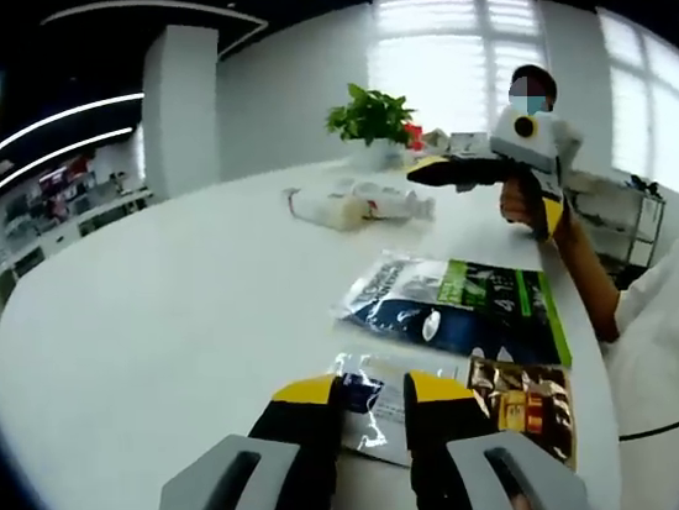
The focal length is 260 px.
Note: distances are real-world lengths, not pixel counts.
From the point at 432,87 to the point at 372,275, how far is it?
248.5cm

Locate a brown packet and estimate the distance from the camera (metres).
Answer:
[522,395], 0.092 metres

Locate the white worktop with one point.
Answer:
[170, 315]

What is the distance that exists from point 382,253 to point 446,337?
0.129 meters

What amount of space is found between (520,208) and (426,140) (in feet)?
4.839

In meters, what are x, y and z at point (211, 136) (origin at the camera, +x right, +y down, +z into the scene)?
(-1.524, -1.361, 2.569)

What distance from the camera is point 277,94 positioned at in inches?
105.45

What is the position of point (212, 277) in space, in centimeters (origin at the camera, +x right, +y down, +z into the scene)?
(-12.9, 2.2, 24.3)

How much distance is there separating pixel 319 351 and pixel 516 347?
120 millimetres

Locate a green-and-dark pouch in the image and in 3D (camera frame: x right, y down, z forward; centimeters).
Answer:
(461, 306), at (8.4, 3.6, 16.6)

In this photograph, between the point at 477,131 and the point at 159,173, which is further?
the point at 159,173

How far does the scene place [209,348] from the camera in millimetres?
151

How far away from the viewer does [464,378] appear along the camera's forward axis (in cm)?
11.5

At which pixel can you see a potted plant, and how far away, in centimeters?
(368, 115), 92.6 centimeters

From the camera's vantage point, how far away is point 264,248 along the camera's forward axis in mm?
301

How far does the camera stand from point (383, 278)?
0.696 feet

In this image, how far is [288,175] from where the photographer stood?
39.19 inches

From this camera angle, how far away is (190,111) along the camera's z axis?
2238 mm

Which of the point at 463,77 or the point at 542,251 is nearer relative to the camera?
the point at 542,251

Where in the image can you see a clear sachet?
(374,389)

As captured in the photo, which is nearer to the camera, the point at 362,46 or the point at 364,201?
the point at 364,201

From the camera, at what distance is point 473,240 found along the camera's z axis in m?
0.278
